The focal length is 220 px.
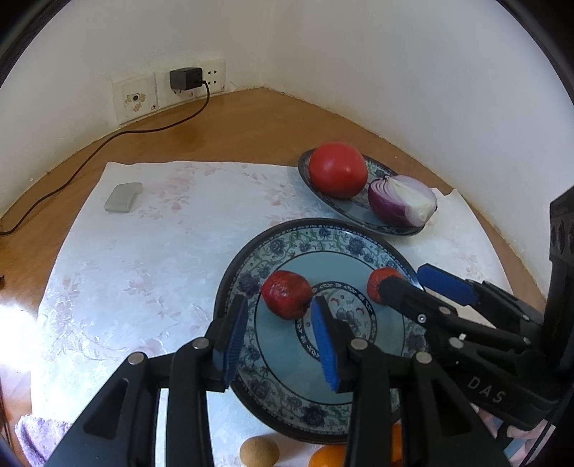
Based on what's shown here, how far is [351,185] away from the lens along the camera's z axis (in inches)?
8.28

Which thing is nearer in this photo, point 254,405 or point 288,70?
point 254,405

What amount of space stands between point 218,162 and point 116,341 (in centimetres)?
22.5

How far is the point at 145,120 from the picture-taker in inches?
12.40

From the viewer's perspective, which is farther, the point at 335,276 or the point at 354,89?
the point at 354,89

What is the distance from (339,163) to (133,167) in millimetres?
249

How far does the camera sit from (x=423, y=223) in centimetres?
19.0

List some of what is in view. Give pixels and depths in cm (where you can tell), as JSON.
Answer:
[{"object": "rounded brown wooden tabletop", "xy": [251, 122], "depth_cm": 34.4}, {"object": "black plug adapter", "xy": [186, 79], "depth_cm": 28.2}, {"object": "white plaster wall", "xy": [359, 54]}]

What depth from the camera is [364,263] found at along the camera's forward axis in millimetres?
185

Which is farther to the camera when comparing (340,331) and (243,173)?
(243,173)

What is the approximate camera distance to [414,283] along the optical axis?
167 mm

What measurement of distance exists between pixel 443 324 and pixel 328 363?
6.2cm

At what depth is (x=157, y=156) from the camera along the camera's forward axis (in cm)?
24.8

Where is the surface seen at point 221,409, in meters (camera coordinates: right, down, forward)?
(-0.035, 0.102, 0.106)

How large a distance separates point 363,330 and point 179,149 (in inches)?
11.99

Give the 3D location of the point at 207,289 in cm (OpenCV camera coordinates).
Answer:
(-5.2, 3.2, 15.4)

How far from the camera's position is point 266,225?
20.0cm

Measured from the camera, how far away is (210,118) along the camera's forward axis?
337 millimetres
